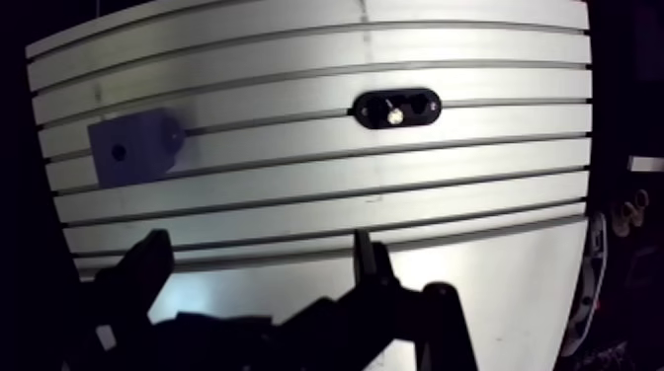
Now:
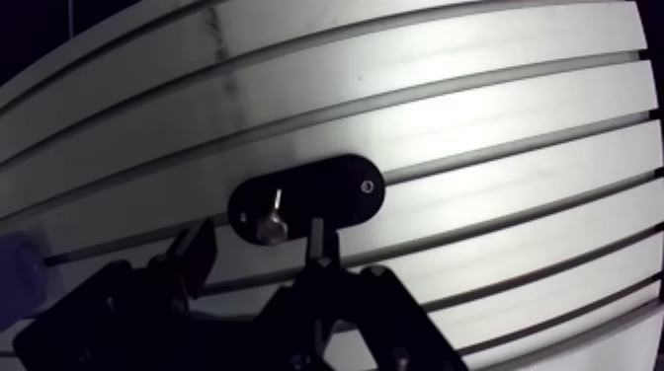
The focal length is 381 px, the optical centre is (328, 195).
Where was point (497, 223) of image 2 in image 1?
[492, 141]
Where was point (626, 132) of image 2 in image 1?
[570, 107]
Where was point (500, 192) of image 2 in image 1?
[496, 124]
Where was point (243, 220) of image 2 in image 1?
[363, 113]
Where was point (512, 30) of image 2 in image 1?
[516, 40]
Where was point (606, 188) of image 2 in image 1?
[554, 136]
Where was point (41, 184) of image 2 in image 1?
[201, 74]
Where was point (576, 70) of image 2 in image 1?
[546, 67]
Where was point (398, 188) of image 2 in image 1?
[446, 111]
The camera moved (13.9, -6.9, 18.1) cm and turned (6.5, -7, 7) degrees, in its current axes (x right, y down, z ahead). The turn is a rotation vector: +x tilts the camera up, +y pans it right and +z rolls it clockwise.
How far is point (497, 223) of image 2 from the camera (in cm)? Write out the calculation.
Match in image 1: (492, 141)
Lens distortion: too large to triangulate
Estimated depth: about 25.3 cm
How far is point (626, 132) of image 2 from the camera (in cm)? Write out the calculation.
Match in image 1: (570, 107)
Lens distortion: too large to triangulate
Estimated depth: about 22.6 cm
